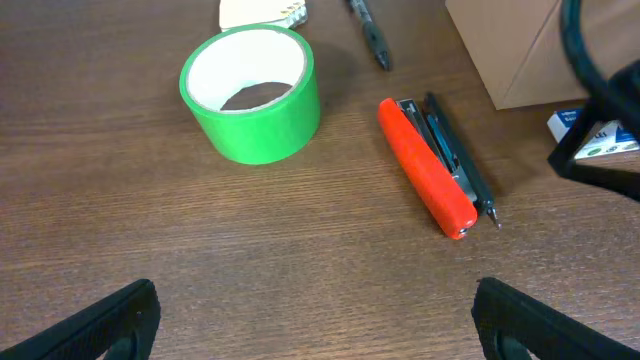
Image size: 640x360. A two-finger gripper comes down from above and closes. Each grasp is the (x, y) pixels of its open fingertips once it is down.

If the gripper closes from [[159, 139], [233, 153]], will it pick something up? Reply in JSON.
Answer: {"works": false, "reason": "finger_hits_object"}

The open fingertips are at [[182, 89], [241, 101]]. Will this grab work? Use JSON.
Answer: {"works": true}

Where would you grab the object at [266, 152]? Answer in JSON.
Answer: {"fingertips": [[175, 109], [238, 97]]}

